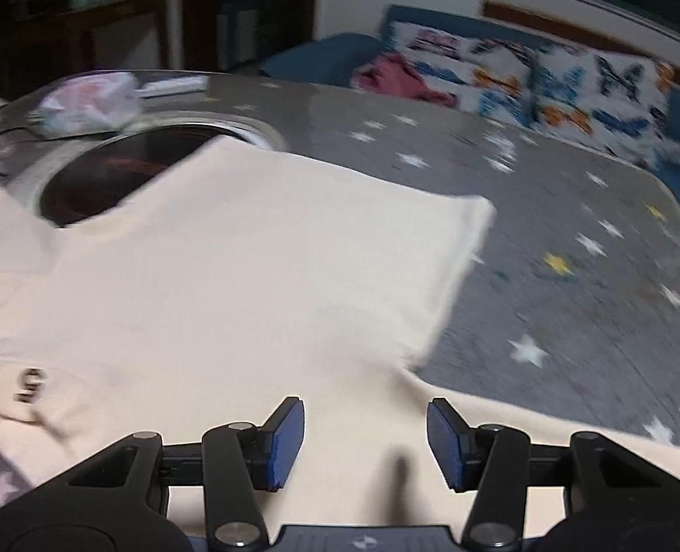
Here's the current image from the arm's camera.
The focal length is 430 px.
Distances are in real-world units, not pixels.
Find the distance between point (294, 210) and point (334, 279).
Best guess: 8.7 cm.
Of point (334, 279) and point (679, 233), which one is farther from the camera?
It's point (679, 233).
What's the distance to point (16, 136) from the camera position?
50.0 cm.
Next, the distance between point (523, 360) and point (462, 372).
approx 4.1 cm
